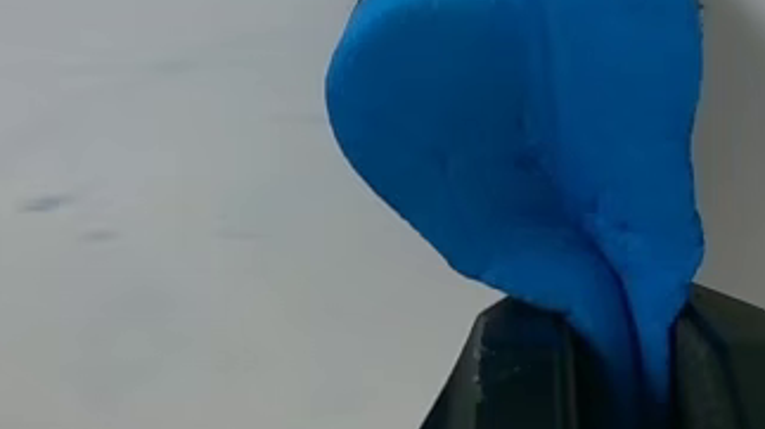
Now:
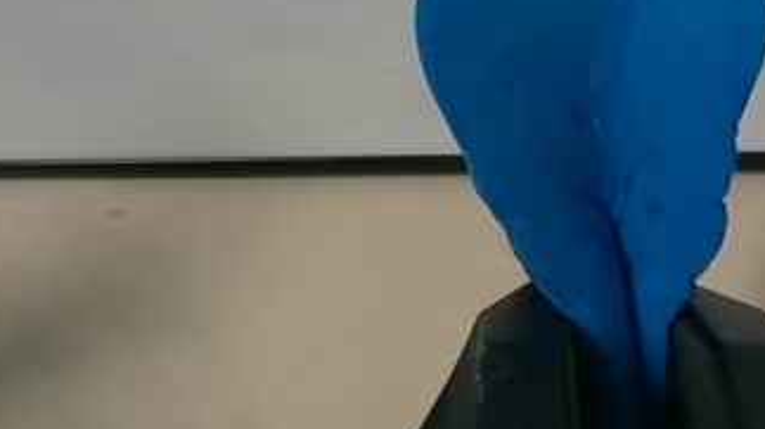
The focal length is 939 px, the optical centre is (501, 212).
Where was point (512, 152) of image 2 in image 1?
moved
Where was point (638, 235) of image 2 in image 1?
moved
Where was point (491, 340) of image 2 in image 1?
on the gripper
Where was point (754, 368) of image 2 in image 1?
on the gripper
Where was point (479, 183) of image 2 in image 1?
moved
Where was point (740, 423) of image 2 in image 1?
on the gripper
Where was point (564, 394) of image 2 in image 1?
on the gripper
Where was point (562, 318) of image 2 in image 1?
on the gripper
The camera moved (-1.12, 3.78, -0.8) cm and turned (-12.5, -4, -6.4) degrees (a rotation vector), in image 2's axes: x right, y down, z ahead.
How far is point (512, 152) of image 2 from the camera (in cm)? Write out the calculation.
Match in image 1: it moved, so can't triangulate
Depth: about 8.7 cm
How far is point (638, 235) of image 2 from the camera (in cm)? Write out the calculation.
Match in image 1: it moved, so can't triangulate
Depth: about 8.8 cm
